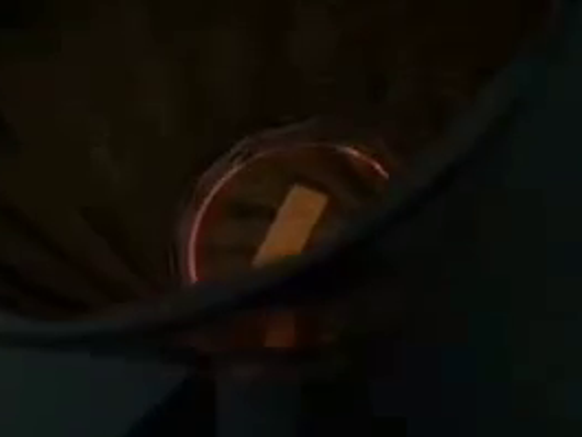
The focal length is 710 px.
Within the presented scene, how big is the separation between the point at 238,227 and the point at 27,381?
6.1 cm

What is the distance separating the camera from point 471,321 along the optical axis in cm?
14.7

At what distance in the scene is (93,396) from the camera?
6.01 inches

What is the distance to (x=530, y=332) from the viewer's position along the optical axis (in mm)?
145

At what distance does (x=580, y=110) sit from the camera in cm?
16.2

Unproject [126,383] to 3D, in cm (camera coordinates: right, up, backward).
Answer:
(-3.7, -3.6, -15.2)

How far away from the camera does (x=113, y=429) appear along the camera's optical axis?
150 mm

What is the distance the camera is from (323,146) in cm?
15.8

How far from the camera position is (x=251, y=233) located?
15.3 centimetres

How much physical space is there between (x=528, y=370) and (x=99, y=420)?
90 mm

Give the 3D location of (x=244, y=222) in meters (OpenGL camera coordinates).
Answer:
(-0.010, -0.001, -0.154)

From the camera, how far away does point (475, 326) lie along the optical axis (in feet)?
0.48

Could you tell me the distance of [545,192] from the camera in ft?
0.51

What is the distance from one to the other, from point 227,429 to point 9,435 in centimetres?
5.3

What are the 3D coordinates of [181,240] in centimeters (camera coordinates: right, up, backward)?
(-2.4, -0.5, -15.5)
